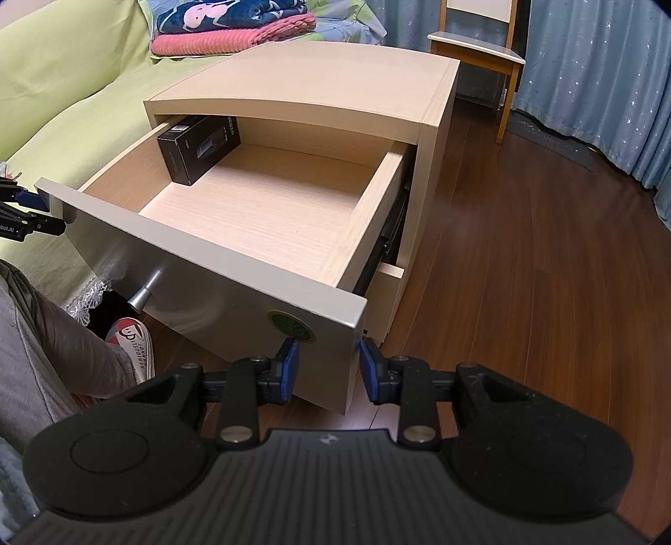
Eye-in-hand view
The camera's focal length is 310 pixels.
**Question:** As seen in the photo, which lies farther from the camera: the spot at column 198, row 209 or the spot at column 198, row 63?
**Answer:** Comparing how far the spot at column 198, row 209 and the spot at column 198, row 63 are from the camera, the farther is the spot at column 198, row 63.

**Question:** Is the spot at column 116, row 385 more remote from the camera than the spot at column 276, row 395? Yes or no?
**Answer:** yes

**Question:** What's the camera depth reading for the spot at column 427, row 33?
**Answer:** From the look of it, the spot at column 427, row 33 is 1205mm from the camera.

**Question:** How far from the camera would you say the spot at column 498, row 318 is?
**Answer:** From where the picture was taken, the spot at column 498, row 318 is about 649mm away.

